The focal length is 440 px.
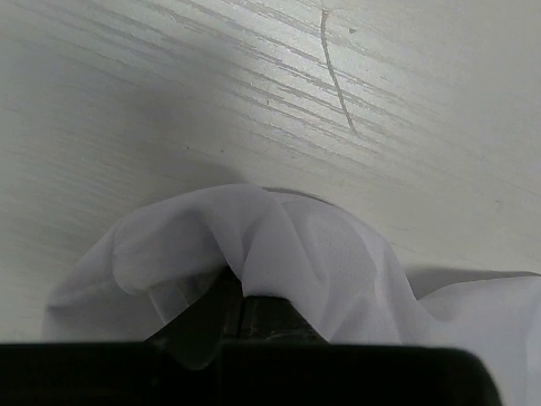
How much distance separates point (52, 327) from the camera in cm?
14.7

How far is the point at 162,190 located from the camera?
0.459 ft

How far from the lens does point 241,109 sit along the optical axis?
0.449 feet

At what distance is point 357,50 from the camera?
13.7 cm

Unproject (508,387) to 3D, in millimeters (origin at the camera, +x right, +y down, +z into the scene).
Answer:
(102, 79, 183)

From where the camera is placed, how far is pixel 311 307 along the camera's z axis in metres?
0.142

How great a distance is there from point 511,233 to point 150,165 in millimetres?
132

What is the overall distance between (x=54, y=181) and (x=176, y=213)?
39mm

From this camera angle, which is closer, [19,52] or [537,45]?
[19,52]

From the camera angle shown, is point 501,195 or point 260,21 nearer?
point 260,21

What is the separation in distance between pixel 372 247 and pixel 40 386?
132 mm

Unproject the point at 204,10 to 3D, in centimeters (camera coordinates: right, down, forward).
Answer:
(-1.9, -5.5, 12.8)

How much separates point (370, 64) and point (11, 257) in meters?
0.130

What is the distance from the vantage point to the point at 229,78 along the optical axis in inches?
5.27

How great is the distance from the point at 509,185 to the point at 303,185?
7.6 cm

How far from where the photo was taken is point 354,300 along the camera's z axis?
15.3cm

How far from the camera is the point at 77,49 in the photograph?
4.95 inches

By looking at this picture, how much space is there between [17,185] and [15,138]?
14mm

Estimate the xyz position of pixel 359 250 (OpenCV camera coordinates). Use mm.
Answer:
(31, 16, 151)

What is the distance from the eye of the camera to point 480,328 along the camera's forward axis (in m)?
0.171

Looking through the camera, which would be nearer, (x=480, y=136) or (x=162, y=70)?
(x=162, y=70)
